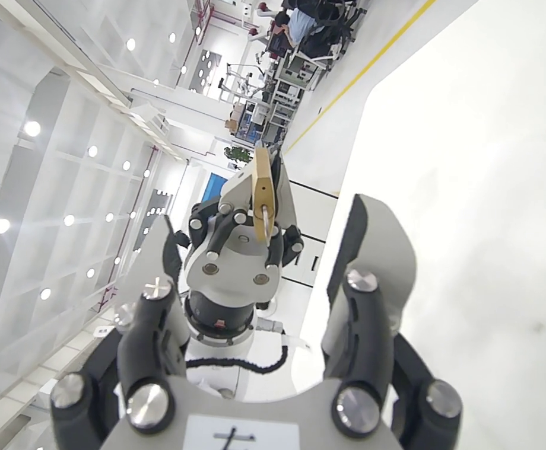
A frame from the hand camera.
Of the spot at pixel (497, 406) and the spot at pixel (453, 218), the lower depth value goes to the spot at pixel (497, 406).
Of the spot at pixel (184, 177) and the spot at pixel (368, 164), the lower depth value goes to the spot at pixel (368, 164).
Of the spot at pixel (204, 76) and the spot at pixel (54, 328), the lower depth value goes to the spot at pixel (54, 328).
